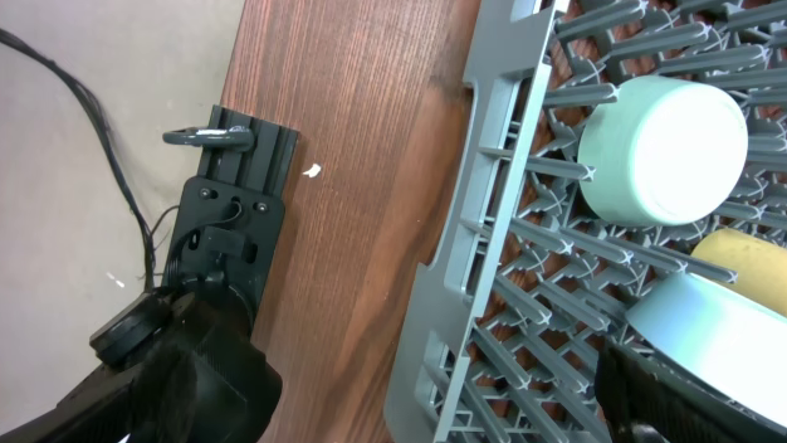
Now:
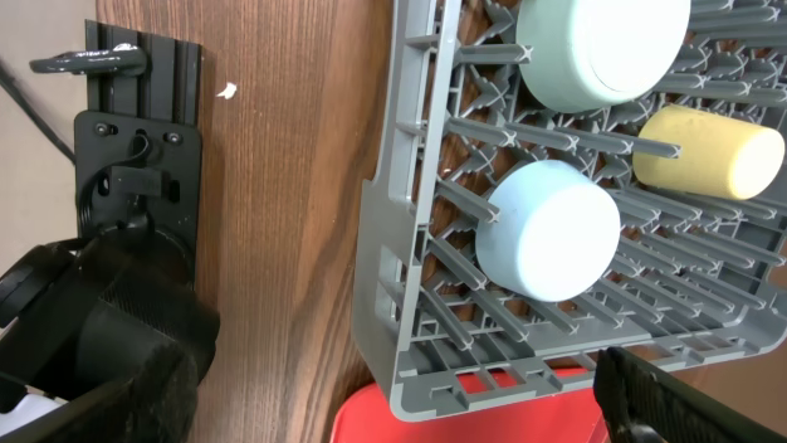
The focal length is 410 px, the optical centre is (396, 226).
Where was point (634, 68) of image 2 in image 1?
[690, 195]
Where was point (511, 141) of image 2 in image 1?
[568, 250]
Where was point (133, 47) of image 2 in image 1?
[246, 129]
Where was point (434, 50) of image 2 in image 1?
[504, 160]
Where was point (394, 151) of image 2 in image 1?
[454, 243]
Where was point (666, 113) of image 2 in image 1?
[721, 236]
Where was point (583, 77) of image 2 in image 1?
[641, 199]
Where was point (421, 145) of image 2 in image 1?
[482, 241]
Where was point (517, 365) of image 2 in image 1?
out of view
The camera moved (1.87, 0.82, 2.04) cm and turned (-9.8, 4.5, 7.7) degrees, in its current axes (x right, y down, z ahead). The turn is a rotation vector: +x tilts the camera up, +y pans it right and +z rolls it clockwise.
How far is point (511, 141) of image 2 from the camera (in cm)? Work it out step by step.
Match in image 1: (568, 250)
Lens distortion: small
Without the rotation = (568, 250) rotated by (9.8, -4.5, -7.7) degrees = (530, 159)
Shift in x = 530 - 511 = 19 px
Pixels from centre = 530 - 396 = 134 px
Depth = (focal length · move right - pixels from centre · move ahead) / shift = (410 · 1.87 - 134 · 2.04) / 19 = (766.7 - 273.36) / 19 = 493.34 / 19 = 26.0 cm
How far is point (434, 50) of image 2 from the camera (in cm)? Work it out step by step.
Match in image 1: (504, 160)
Lens distortion: small
Without the rotation = (504, 160) rotated by (9.8, -4.5, -7.7) degrees = (460, 75)
Shift in x = 460 - 434 = 26 px
Pixels from centre = 460 - 396 = 64 px
Depth = (focal length · move right - pixels from centre · move ahead) / shift = (410 · 1.87 - 64 · 2.04) / 26 = (766.7 - 130.56) / 26 = 636.14 / 26 = 24.5 cm
